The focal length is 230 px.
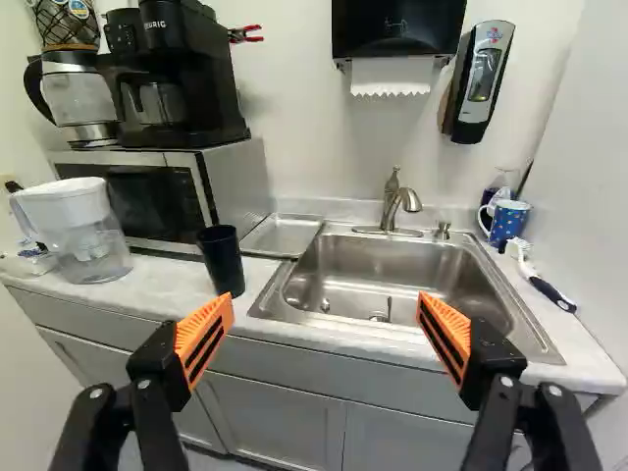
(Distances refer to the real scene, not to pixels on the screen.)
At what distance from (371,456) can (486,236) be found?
2.609 feet

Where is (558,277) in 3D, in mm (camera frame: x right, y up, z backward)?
(576, -75, -557)

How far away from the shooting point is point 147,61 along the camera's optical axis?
1.869 feet

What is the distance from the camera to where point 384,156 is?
862 mm

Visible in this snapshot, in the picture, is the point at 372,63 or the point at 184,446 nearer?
the point at 372,63

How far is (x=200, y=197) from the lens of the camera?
0.594 m

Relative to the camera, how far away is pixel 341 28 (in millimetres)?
540

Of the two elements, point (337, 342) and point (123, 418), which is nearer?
point (123, 418)

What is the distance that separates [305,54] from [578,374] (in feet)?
3.465

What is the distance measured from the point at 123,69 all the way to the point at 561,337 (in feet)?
3.950

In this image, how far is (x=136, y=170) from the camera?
0.597 metres

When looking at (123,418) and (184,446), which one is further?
(184,446)

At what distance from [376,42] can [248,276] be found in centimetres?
66.0

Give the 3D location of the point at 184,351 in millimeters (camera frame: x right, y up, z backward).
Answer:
(-72, -55, -121)

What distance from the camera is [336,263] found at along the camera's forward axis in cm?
91.6

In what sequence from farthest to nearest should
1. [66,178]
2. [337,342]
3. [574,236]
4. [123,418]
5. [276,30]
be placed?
[276,30] > [66,178] > [574,236] > [337,342] > [123,418]

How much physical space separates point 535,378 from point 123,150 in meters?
1.037

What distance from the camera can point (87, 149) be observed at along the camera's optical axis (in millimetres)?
621

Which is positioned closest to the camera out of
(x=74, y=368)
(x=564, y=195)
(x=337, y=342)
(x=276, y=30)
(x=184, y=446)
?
(x=337, y=342)

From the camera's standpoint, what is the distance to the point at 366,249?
873mm

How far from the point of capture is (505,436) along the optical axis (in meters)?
0.083

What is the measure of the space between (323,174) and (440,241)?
50.7 centimetres

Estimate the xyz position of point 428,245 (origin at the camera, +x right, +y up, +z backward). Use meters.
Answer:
(0.370, 0.002, -0.817)
